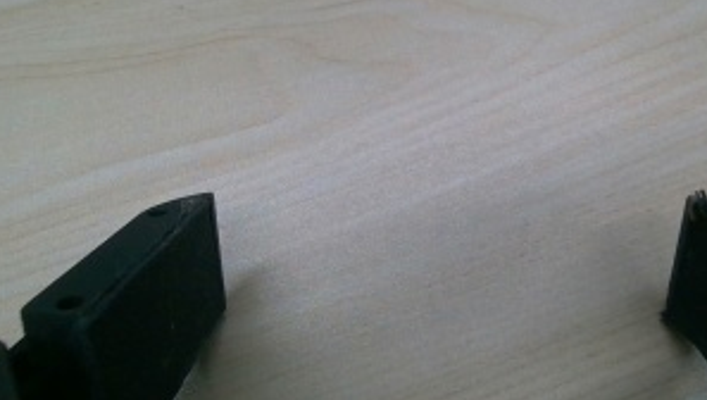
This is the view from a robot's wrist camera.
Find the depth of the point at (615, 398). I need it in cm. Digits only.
9.0
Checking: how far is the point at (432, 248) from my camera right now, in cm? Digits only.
10.7
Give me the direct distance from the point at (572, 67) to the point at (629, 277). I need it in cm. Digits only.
5.5
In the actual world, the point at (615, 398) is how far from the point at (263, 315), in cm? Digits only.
6.8
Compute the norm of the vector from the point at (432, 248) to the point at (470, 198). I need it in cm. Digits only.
1.4
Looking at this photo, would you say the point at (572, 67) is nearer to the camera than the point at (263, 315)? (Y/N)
N.
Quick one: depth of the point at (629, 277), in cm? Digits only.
10.0
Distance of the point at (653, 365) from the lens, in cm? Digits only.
9.2
